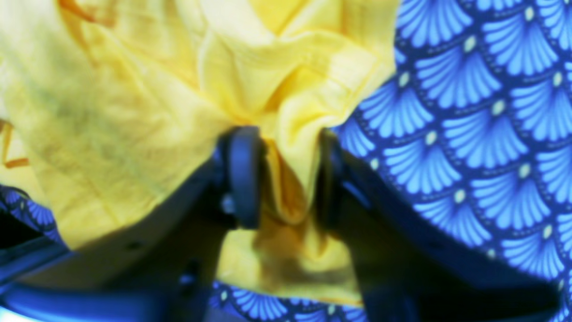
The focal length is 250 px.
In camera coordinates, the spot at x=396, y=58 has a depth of 10.6 cm.
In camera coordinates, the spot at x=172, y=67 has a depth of 10.1 cm.
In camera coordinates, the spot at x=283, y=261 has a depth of 10.7 cm.
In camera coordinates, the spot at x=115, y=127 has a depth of 10.1 cm.
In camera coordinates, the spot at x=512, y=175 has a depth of 10.5 cm.
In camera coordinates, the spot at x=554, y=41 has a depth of 9.5 cm.
